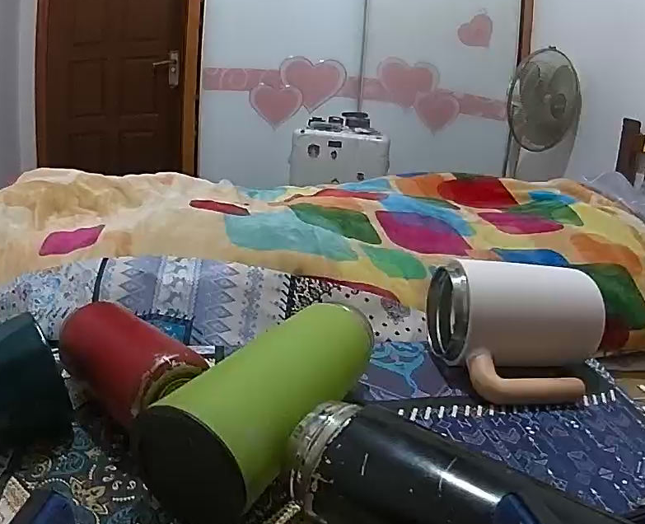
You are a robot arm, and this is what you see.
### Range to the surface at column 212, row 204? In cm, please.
Close to 77.4 cm.

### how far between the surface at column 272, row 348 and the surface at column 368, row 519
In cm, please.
The distance is about 11.4 cm.

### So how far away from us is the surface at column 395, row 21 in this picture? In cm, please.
209.1 cm from the camera.

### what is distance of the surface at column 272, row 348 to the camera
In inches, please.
The camera is 10.4 in from the surface at column 272, row 348.

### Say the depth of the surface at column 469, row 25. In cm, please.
Somewhere near 213.8 cm.

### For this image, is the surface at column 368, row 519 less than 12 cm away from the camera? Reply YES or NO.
NO

